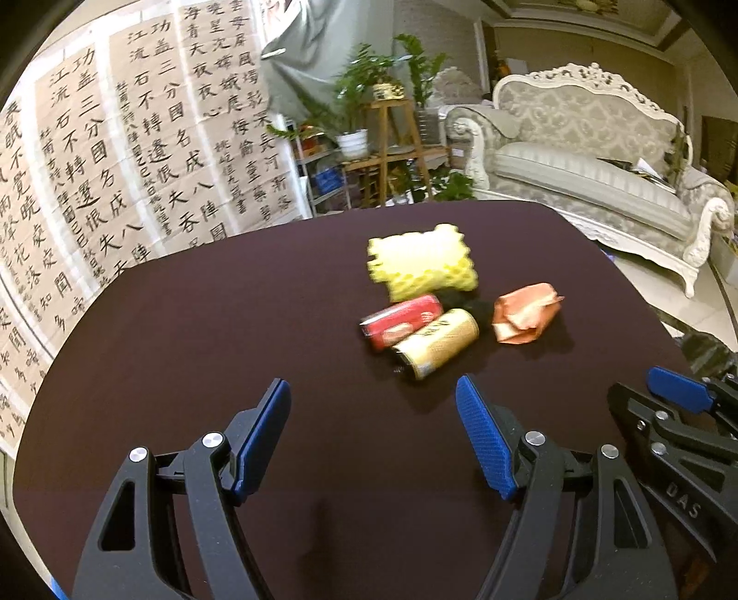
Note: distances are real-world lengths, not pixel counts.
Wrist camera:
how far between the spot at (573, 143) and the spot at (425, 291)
208.3 cm
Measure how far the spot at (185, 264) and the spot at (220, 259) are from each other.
7.5 cm
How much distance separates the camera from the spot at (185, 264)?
34.0 cm
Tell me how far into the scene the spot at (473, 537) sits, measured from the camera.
9.0 cm
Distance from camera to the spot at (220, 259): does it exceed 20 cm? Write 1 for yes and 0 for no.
1
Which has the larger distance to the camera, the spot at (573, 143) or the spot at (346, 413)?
The spot at (573, 143)
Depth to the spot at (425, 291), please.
19.5 cm
